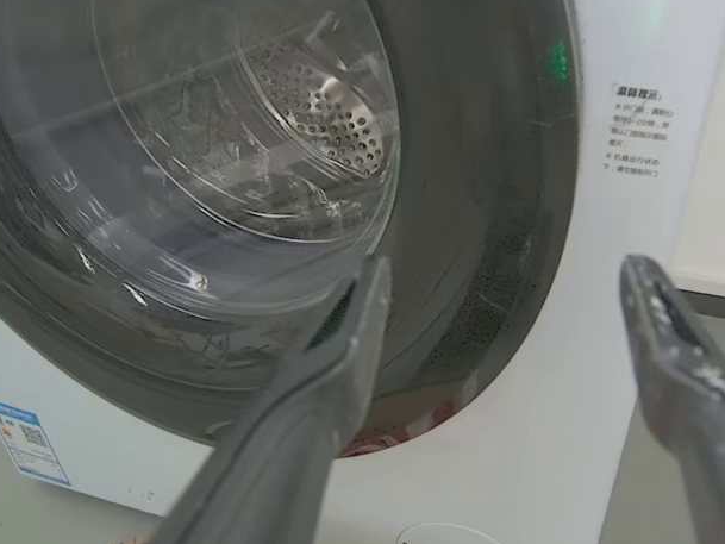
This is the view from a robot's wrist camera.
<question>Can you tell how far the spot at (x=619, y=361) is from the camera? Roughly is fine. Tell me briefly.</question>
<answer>Roughly 37 cm.</answer>
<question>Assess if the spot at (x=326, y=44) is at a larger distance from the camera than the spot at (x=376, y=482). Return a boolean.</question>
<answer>false</answer>
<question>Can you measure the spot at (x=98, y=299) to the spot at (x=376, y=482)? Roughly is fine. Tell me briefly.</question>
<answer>27 cm or so.</answer>
